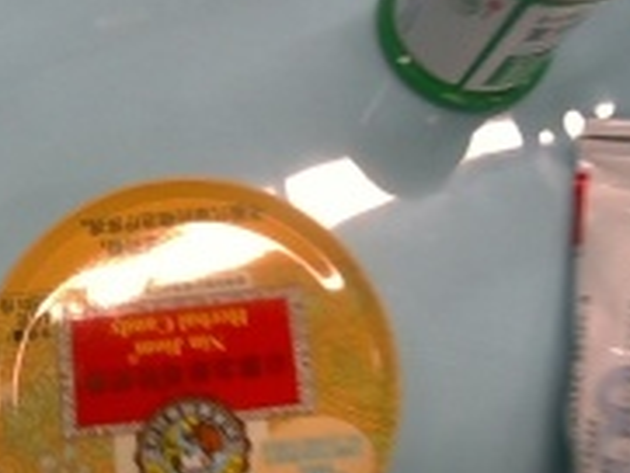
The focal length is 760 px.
Input: What is the distance between the camera and pixel (558, 290)?
[A] 3.5 inches [B] 6.3 inches [C] 2.0 inches [D] 1.1 inches
Output: B
Input: Can you tell how far pixel (144, 158) is from the camera?
[A] 13.0 inches [B] 1.4 inches [C] 2.9 inches [D] 6.1 inches
Output: D
Input: how much further is pixel (5, 206) than pixel (88, 460) from the cam
[A] 1.4 inches [B] 2.5 inches [C] 4.7 inches
Output: A
Input: Say the depth of pixel (360, 179).
[A] 3.3 inches [B] 12.1 inches [C] 23.3 inches [D] 6.3 inches
Output: D
Input: Along the viewing direction, how far away is pixel (405, 144)?
[A] 3.9 inches [B] 6.5 inches [C] 17.4 inches [D] 10.6 inches
Output: B
